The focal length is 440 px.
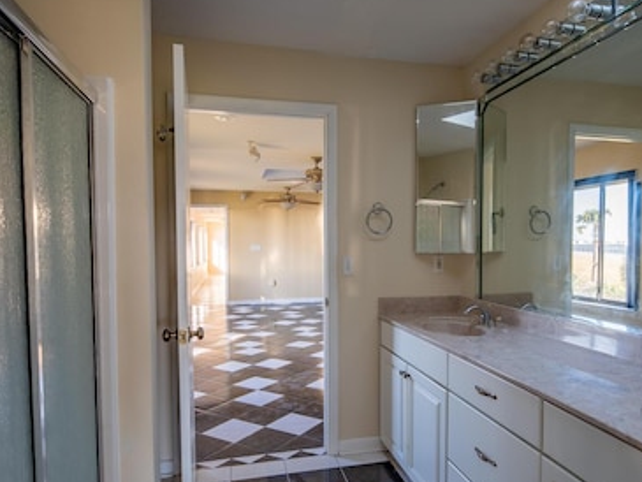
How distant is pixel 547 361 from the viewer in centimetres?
156

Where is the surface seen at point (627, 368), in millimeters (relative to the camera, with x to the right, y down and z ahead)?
(1073, 446, 1439)

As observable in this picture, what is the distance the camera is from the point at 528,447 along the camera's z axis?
1.28 meters

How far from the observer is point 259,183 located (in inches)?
323

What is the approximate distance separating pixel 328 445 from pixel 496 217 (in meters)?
1.71

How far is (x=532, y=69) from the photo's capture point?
2.20m

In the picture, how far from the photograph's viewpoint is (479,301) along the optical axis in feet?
8.51

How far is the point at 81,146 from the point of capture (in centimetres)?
146

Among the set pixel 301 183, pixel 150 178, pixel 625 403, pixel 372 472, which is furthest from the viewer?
pixel 301 183

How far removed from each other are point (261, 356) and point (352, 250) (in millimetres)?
2804

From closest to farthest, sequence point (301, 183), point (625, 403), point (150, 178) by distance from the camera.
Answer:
point (625, 403)
point (150, 178)
point (301, 183)

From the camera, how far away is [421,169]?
2742mm

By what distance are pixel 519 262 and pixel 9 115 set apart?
87.5 inches

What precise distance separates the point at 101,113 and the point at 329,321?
1.63 metres

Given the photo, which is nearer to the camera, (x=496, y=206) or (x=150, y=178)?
(x=150, y=178)

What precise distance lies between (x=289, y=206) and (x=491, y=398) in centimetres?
772

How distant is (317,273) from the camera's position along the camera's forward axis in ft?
31.7

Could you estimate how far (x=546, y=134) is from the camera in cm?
216

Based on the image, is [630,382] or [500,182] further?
[500,182]

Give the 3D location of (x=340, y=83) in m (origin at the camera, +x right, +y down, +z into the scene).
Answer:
(0.13, -0.92, 2.68)

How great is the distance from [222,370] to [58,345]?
11.2ft

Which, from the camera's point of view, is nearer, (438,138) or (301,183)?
(438,138)

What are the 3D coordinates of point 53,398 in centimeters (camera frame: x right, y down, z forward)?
(-67, 41, 118)
